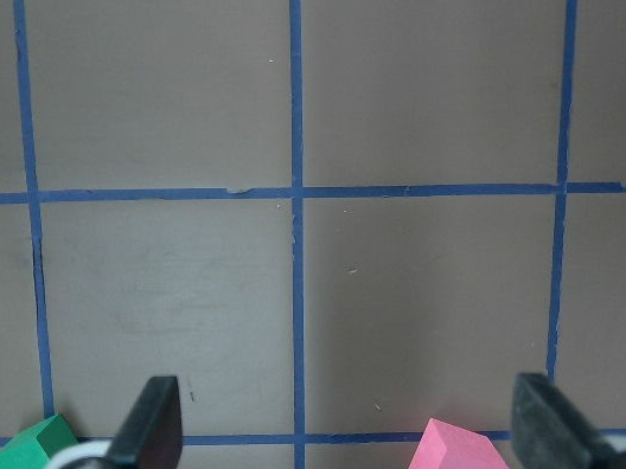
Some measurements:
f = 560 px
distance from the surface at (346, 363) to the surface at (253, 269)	124 mm
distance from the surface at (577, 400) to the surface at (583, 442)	479 mm
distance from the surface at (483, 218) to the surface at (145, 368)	342 mm
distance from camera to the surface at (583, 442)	108 mm
